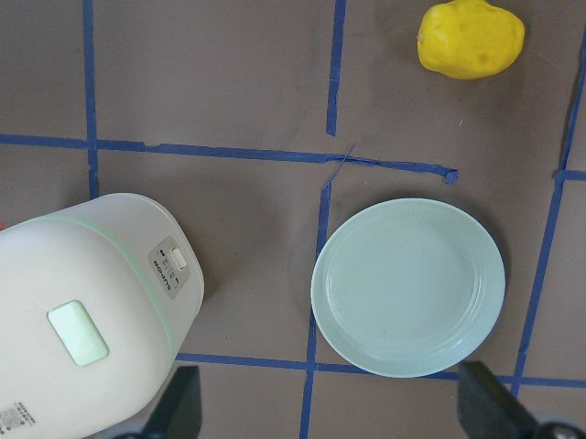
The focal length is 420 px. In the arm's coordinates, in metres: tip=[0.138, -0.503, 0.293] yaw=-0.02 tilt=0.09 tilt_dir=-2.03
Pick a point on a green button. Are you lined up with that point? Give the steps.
Green button: pixel (70, 319)
Spot straight below the gripper: (317, 226)
Gap right in the image ≈ -0.167 m
Gap up in the image ≈ -0.026 m
Image right, in the arm's axes = (cos(yaw), sin(yaw)) = (cos(-0.02), sin(-0.02)) = (1.000, -0.020)
Image up, in the arm's axes = (-sin(yaw), cos(yaw)) = (0.020, 1.000)
Move = gap right * image right + gap up * image up = -0.167 * (1.000, -0.020) + (-0.026) * (0.020, 1.000) = (-0.168, -0.023) m
Goal = tip + move = (0.138, -0.503) + (-0.168, -0.023) = (-0.030, -0.526) m
Distance to move = sqrt((-0.168)^2 + (-0.023)^2) = 0.170 m
Lined up (within 0.02 m)? 0.170 >= 0.02, so no
